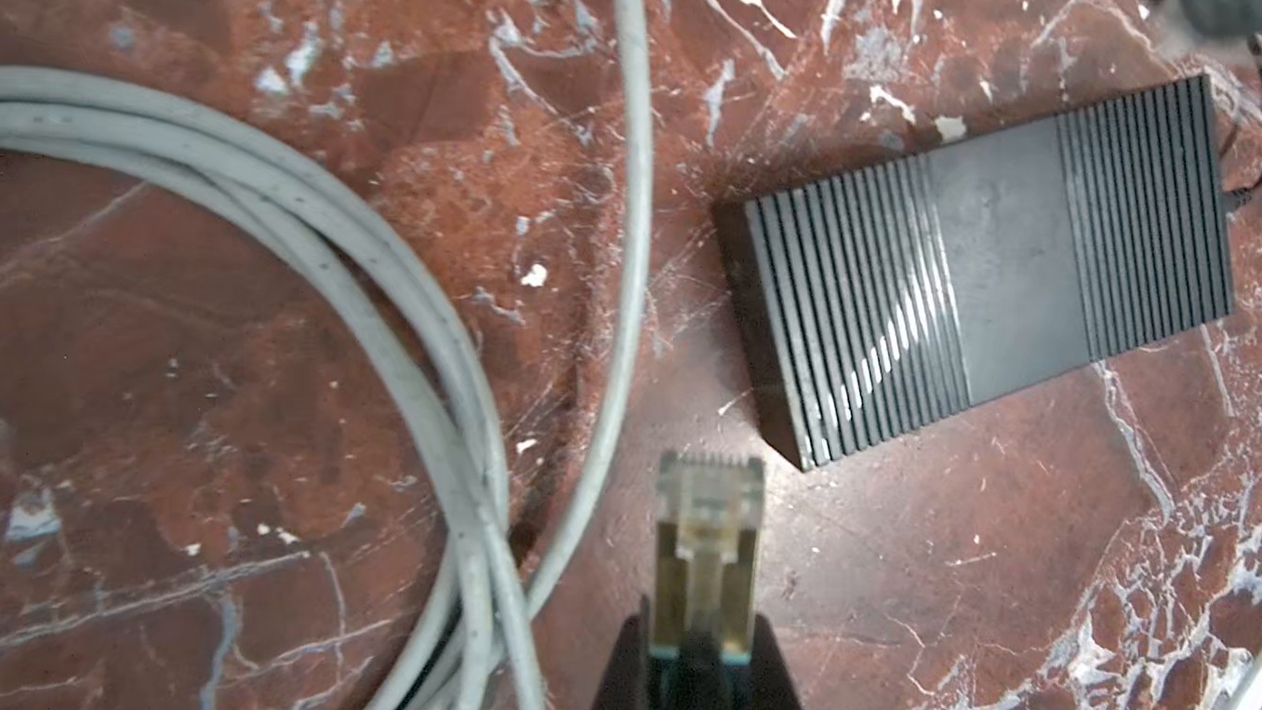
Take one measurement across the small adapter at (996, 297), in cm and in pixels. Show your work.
Real span ≈ 6.4 cm
Edges: (954, 144), (1021, 387)
Span in the image = √((1021 − 954)² + (387 − 144)²) = 252 px
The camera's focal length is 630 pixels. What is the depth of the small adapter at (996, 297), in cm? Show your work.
Depth = focal length × real span ÷ span in the image = 630 × 6.4 ÷ 252 = 16.0 cm
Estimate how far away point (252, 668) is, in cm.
15.7
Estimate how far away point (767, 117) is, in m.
0.17
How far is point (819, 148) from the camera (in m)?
0.18
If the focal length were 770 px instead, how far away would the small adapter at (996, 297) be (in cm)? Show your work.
Depth = focal length × real span ÷ span in the image = 770 × 6.4 ÷ 252 = 19.6 cm
